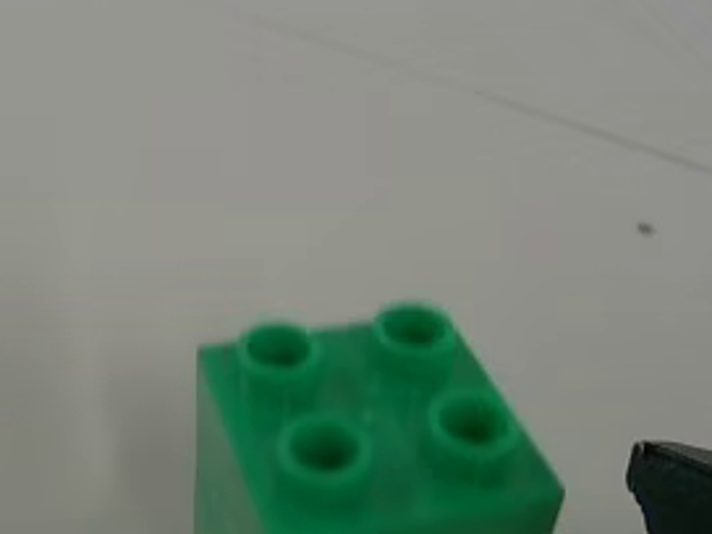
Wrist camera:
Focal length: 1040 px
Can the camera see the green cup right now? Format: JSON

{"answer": false}

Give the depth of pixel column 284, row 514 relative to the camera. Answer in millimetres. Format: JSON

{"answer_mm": 107}

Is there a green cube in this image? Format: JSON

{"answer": true}

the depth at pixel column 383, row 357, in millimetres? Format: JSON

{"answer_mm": 126}

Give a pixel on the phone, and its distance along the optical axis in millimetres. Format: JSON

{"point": null, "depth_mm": null}

